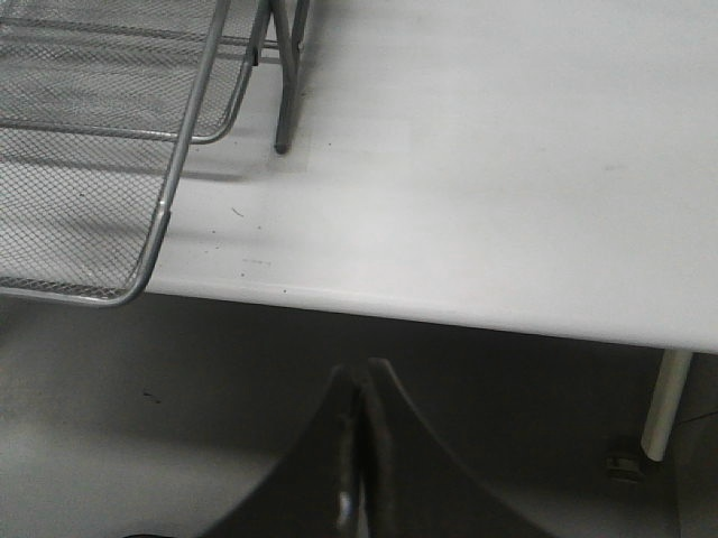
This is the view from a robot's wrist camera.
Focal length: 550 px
Operator: In terms of distance to the camera, which is greater: the bench at (505, 168) or the surface at (617, 473)?
Robot: the surface at (617, 473)
Operator: Tell me the distance between the camera and the surface at (201, 265). Answer in cm.
Robot: Its depth is about 38 cm.
Operator: camera to the surface at (315, 451) distance pls
Answer in cm.
Robot: 8 cm from the camera.
